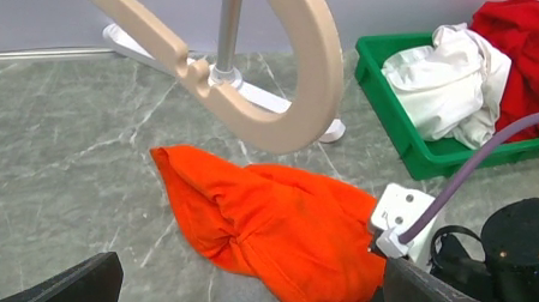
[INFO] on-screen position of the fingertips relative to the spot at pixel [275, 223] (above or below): below
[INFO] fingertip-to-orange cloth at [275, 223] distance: 33.6 cm
